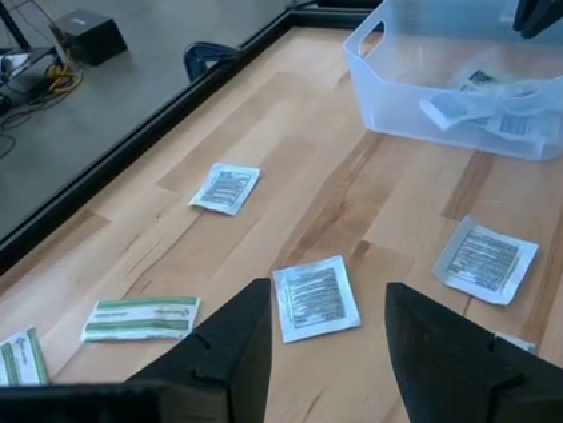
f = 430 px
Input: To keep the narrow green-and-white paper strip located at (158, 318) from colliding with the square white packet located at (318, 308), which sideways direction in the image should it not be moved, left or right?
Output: Right
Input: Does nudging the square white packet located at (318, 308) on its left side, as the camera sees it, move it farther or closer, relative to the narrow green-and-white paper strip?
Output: Farther
